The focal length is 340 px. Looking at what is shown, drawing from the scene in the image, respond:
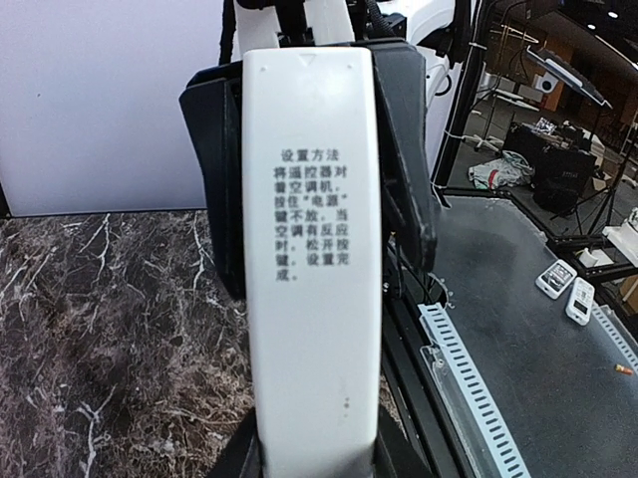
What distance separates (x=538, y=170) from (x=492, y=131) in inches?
36.11

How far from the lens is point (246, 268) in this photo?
70 mm

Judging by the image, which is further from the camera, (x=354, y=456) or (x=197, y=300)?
(x=197, y=300)

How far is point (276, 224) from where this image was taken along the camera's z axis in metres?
0.068

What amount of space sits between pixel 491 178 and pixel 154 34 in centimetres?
277.9

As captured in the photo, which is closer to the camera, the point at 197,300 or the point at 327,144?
the point at 327,144

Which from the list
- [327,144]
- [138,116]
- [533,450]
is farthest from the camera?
[138,116]

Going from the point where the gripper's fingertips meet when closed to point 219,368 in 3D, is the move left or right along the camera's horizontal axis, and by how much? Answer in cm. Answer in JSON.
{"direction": "left", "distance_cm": 10.5}

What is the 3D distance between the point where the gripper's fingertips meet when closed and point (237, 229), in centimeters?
6.1

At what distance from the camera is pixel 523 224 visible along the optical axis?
2.344 feet

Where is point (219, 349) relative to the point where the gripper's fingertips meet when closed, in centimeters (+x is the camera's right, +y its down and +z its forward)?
(-10.9, 7.4, 28.8)

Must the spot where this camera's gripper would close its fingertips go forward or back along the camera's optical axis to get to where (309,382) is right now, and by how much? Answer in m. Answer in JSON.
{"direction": "back", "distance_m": 0.022}

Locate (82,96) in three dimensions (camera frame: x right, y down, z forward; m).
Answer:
(-0.421, -0.266, 0.496)

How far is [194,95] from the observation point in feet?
0.374

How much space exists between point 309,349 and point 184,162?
0.631 metres

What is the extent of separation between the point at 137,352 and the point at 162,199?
38.7 cm

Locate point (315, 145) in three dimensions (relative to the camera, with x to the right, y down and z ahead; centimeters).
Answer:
(0.1, -1.9, 6.7)

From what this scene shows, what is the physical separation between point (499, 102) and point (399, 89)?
4.822 metres

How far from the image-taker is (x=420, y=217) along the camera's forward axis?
3.41 inches

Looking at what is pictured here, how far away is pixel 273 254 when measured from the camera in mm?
69

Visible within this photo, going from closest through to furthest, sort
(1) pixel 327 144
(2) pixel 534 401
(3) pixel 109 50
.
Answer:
(1) pixel 327 144
(2) pixel 534 401
(3) pixel 109 50

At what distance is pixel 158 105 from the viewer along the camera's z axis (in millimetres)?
546

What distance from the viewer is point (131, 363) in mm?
342

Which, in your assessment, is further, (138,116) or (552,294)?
(138,116)

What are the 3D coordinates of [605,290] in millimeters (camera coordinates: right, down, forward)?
(628, 106, 535)

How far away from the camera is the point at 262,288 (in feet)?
0.227

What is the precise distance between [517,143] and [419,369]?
3.299 m
